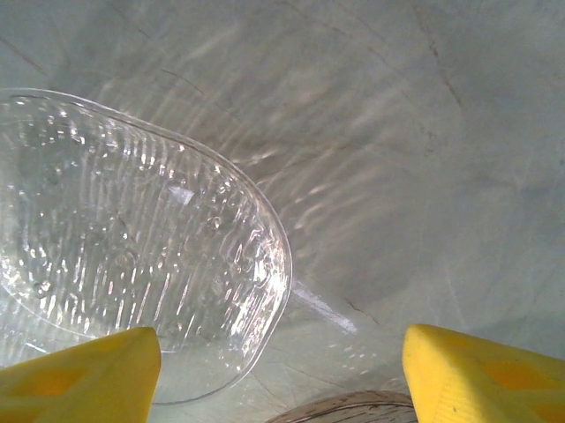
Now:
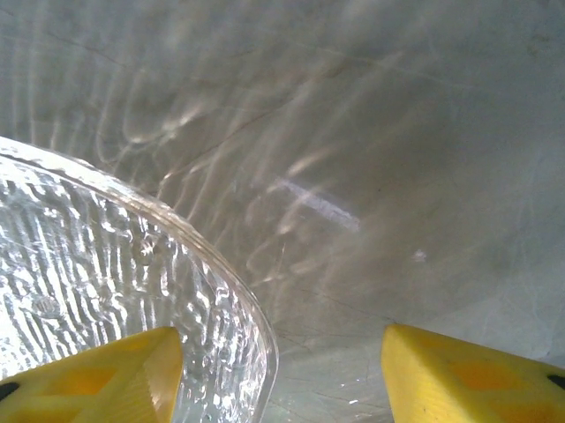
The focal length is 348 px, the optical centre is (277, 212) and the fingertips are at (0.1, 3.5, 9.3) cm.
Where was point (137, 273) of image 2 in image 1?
[199, 245]
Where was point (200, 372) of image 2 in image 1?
[210, 331]
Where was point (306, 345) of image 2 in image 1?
[290, 316]
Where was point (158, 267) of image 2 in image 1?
[215, 240]
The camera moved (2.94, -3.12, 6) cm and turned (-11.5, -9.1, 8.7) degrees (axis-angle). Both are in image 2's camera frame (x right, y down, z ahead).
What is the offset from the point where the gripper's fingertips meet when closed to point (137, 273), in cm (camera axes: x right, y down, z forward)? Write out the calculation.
Match in image 1: (199, 245)
Lens distortion: small
Without the rotation = (199, 245) rotated by (11.5, 9.1, -8.7) degrees = (256, 182)
Parallax in x = 256 - 137 = 119 px
Pixels from centre = 256 - 277 = -21 px
Depth = (focal length × move right - pixels from centre × move ahead) / parallax = (348 × 2.94 - (-21) × 6) / 119 = (1023.12 - (-126)) / 119 = 1149.12 / 119 = 9.7 cm
Right of the camera = (x - centre x) × depth / focal length = (137 - 277) × 9.7 / 348 = -3.9 cm
Down from the camera = (y - centre y) × depth / focal length = (273 - 212) × 9.7 / 348 = 1.7 cm
Offset = (right, down, depth) - fingertips = (-3.9, 1.7, 9.7) - (0.1, 3.5, 9.3) = (-4.0, -1.8, 0.4) cm
Between the fingers? maybe
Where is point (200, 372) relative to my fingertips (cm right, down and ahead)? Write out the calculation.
Match in image 1: (210, 331)
Lens distortion: small
Without the rotation = (210, 331) rotated by (11.5, 9.1, -8.7) degrees = (280, 260)
Parallax in y = 260 - 372 = -112 px
Pixels from centre = 260 - 212 = 48 px
Depth = (focal length × move down - pixels from centre × move ahead) / parallax = (348 × (-3.12) - 48 × 6) / (-112) = (-1085.76 - 288) / (-112) = -1373.76 / (-112) = 12.3 cm
Right of the camera = (x - centre x) × depth / focal length = (200 - 277) × 12.3 / 348 = -2.7 cm
Down from the camera = (y - centre y) × depth / focal length = (372 - 212) × 12.3 / 348 = 5.7 cm
Offset = (right, down, depth) - fingertips = (-2.7, 5.7, 12.3) - (0.1, 3.5, 9.3) = (-2.8, 2.2, 3.0) cm
Between the fingers? no
